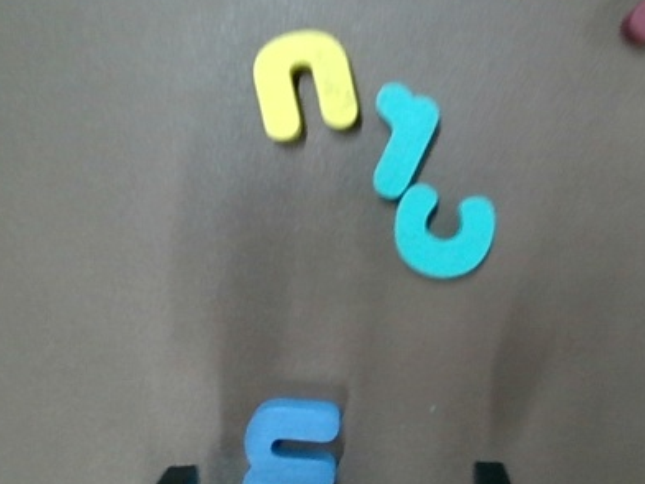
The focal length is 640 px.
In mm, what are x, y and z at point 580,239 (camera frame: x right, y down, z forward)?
(67, -1, 161)

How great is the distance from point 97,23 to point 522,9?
0.356 ft

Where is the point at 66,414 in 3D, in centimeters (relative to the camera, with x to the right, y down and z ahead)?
(-6.9, 4.6, 17.7)

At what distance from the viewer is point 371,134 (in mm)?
164

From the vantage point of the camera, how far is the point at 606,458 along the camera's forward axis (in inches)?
6.47

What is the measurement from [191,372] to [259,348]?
0.064 feet

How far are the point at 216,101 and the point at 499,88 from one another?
0.239 ft

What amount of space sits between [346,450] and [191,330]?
0.172 feet

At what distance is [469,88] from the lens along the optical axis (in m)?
0.161

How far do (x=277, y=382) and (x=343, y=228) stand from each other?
4.5 cm

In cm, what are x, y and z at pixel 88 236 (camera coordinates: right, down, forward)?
(-6.1, -0.1, 17.3)

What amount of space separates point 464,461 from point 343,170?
3.32 inches

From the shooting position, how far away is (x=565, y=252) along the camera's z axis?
0.162 metres

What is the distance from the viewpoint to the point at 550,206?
161 mm

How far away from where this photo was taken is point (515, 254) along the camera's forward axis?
16.3cm

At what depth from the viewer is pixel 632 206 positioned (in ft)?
0.523

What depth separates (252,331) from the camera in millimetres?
171

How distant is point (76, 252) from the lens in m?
0.173
